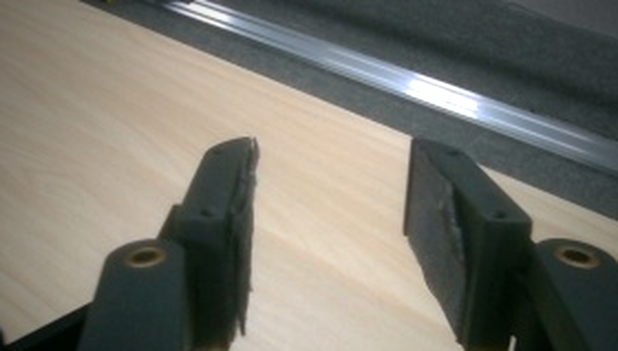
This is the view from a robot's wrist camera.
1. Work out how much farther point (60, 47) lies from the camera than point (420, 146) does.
32.3 cm
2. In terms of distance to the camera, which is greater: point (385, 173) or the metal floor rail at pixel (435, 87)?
the metal floor rail at pixel (435, 87)
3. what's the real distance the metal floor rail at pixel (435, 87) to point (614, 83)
45.6 cm
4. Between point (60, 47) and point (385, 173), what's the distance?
31.2 cm
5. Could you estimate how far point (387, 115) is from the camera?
117.1 cm
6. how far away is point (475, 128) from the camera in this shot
114.8 cm
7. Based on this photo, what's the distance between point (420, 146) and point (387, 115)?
109.5 cm
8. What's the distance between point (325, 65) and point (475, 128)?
40.1 cm
